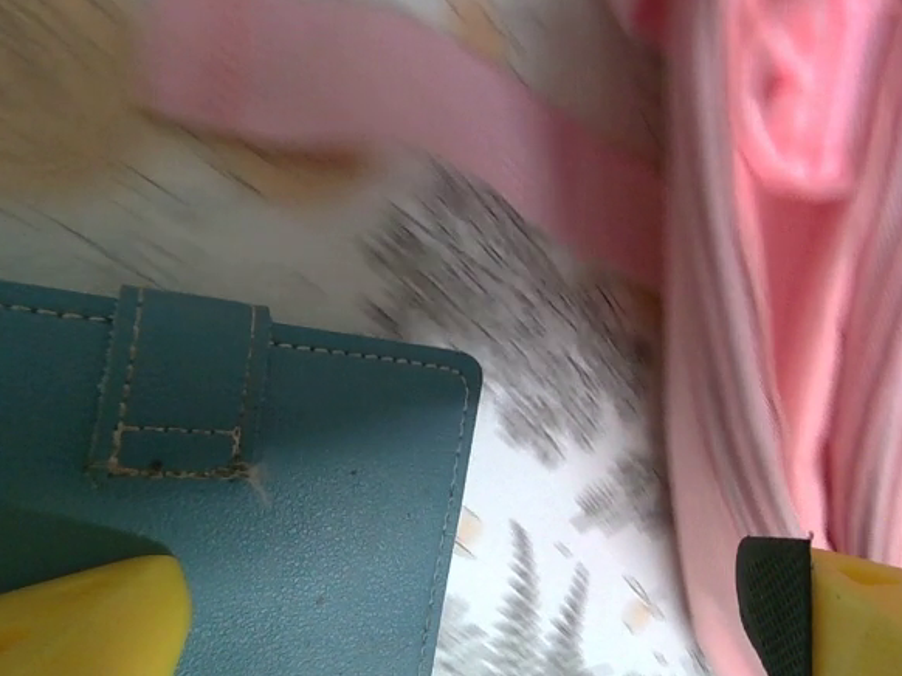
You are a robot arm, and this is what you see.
Question: Tell me the sideways offset of the small teal case located at x=251, y=496 relative to the end effector. Give it in millimeters. Leave out the unit. Positive means right.
Answer: -35

Question: remaining end effector advance to the small teal case located at x=251, y=496 in millimeters? Leave out the unit.
Answer: 8

Question: How far up or down in the gripper frame must the TCP shift to be aligned with the small teal case located at x=251, y=496 in millimeters? Leave out the unit. Positive means down.
Answer: -10

